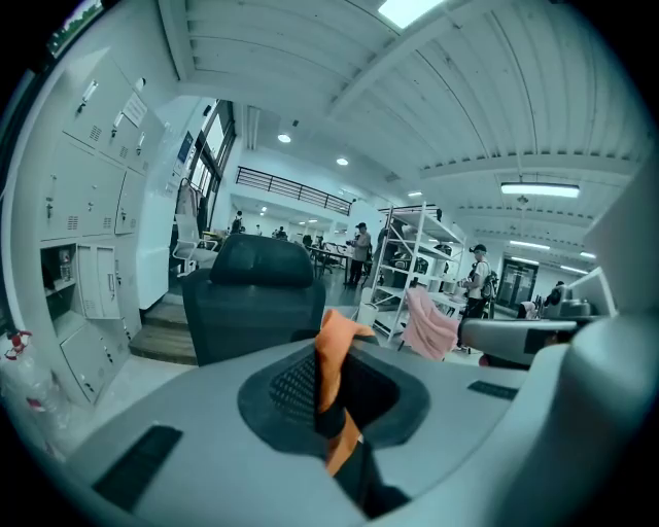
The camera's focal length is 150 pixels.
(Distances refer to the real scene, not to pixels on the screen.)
How distant is the spot at pixel x=388, y=302 from the spot at pixel x=405, y=174?
Answer:
Approximately 2.32 m.
What's the camera's distance to the spot at pixel x=319, y=175?
Answer:
Approximately 5.65 m.
camera to the spot at pixel x=388, y=302 longer than camera to the spot at pixel x=372, y=127?
Answer:
Yes.
